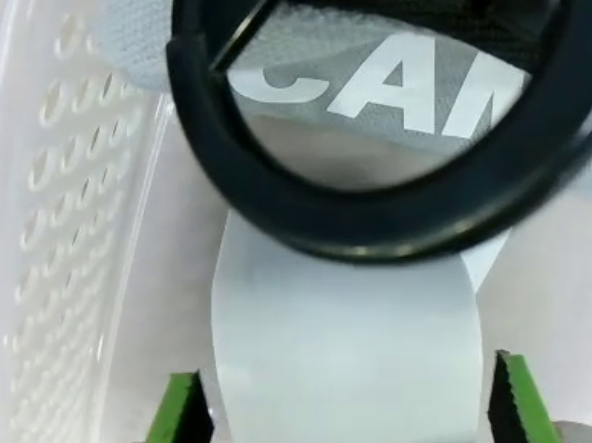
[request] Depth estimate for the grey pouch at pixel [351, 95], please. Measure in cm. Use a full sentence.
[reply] Looking through the camera, the grey pouch at pixel [351, 95] is about 12.4 centimeters away.
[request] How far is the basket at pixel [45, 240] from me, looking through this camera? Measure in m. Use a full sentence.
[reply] From where the picture was taken, the basket at pixel [45, 240] is about 0.103 meters away.
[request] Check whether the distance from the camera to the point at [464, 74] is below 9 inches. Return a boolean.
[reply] true
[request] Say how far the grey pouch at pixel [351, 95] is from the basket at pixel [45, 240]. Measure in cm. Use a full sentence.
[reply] A straight line from the grey pouch at pixel [351, 95] to the basket at pixel [45, 240] would be 7.4 centimeters long.
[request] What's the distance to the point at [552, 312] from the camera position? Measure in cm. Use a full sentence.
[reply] Seen from the camera, the point at [552, 312] lies at a depth of 17.2 centimeters.
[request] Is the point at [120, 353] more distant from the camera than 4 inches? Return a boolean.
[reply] true
